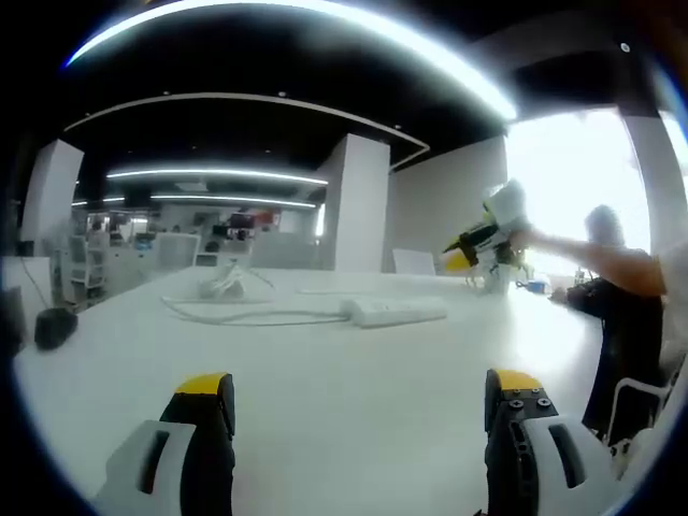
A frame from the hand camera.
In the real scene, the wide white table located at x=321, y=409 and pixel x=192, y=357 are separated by 5.8 in, point to point.
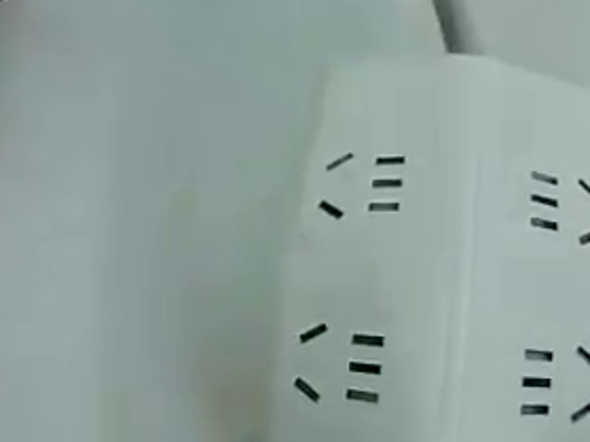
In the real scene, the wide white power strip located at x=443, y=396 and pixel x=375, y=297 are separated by 1.2 in, point to point.
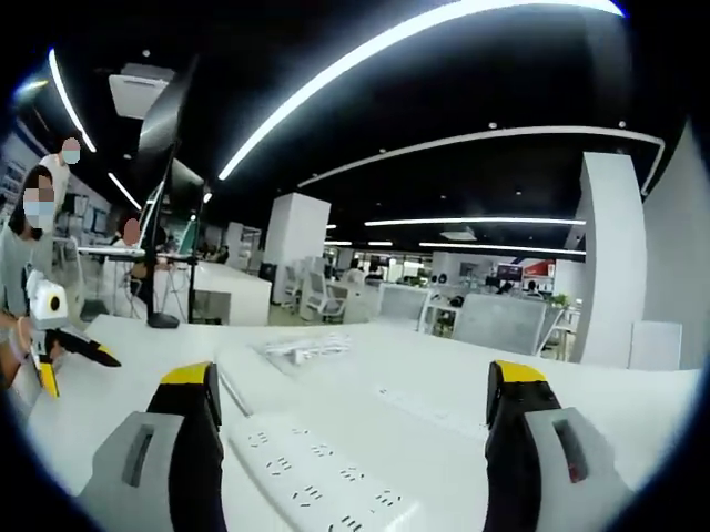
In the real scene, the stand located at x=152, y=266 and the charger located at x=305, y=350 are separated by 28.8 in, point to point.
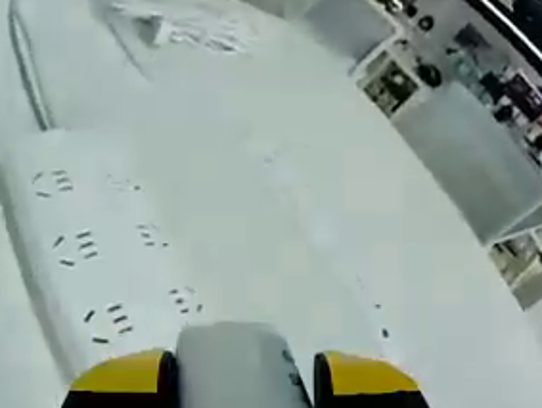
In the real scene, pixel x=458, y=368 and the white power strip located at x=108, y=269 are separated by 16.6 in, point to point.
